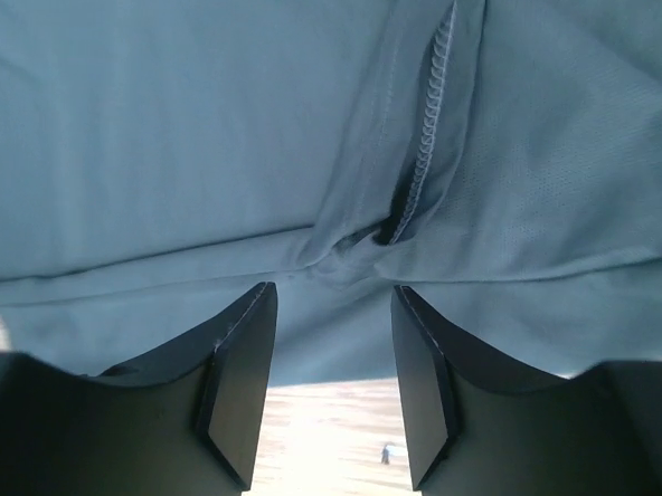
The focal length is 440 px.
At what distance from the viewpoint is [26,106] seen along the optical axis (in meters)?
0.298

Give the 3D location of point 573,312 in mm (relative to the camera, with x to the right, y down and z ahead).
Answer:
(105, 28, 187)

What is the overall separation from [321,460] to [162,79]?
0.265 meters

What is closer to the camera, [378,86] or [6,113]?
[378,86]

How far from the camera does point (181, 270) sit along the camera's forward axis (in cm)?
28.5

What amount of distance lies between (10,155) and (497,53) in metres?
0.346

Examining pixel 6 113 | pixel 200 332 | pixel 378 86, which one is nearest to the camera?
pixel 200 332

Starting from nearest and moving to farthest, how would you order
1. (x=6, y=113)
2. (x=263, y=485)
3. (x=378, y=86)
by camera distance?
(x=378, y=86) → (x=6, y=113) → (x=263, y=485)

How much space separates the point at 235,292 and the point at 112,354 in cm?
17.5

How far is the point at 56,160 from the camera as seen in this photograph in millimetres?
306

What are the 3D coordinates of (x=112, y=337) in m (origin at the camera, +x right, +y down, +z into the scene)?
(-0.181, 0.074, 0.365)

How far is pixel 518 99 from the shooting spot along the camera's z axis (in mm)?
167

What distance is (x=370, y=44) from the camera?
0.184 m

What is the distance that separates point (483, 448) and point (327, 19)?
0.183 m

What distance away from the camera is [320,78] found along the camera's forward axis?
0.654 ft

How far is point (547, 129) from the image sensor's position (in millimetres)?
166

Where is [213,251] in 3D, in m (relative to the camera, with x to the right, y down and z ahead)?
(-0.072, 0.002, 0.268)

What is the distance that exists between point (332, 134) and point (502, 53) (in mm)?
81

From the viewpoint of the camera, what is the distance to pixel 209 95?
229mm

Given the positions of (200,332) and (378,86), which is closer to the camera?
(200,332)

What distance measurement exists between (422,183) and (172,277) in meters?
0.181

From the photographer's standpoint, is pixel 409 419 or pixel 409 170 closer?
pixel 409 419

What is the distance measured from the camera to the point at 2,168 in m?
0.340
